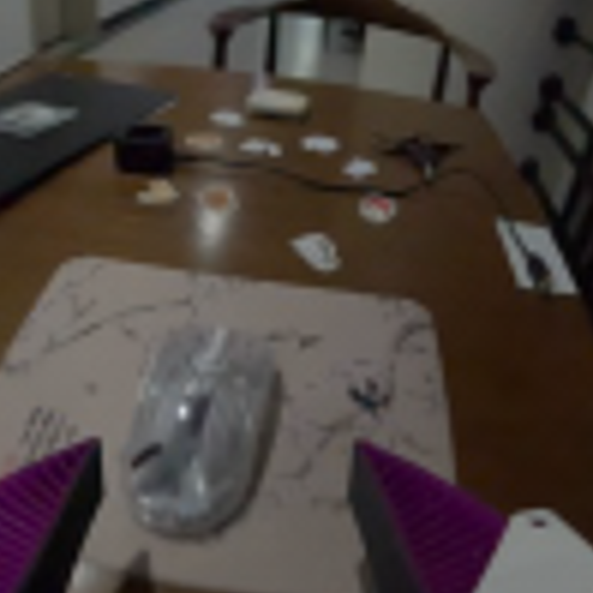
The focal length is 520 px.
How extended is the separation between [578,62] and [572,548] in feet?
5.70

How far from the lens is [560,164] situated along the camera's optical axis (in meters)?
1.62

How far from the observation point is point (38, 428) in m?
0.25

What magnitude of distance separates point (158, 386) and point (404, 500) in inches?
6.03

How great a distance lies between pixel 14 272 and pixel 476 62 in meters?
1.04

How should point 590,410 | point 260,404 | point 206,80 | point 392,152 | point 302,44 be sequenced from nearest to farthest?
point 260,404 < point 590,410 < point 392,152 < point 206,80 < point 302,44

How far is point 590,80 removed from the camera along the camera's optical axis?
1514 millimetres

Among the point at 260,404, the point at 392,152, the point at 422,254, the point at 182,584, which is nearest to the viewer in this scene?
the point at 182,584

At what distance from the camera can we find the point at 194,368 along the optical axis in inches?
10.08

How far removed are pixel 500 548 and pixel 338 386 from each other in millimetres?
208

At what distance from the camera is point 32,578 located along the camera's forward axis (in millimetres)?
87

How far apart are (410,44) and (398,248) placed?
4.893 feet

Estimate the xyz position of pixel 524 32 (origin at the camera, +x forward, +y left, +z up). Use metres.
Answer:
(1.295, -0.697, 0.750)

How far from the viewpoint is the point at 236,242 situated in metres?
0.40

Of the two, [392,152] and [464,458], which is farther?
[392,152]

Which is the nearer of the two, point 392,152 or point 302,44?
point 392,152

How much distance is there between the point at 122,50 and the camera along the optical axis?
3.24 meters

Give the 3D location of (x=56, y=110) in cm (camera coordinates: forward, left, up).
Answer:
(53.6, 27.4, 21.5)

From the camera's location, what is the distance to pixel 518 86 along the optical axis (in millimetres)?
1407

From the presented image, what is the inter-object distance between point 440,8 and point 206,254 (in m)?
1.44

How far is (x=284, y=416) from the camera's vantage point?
0.28 meters

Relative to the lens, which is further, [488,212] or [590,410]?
[488,212]

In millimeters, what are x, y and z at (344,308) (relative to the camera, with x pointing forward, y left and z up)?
(357, -33, -8)
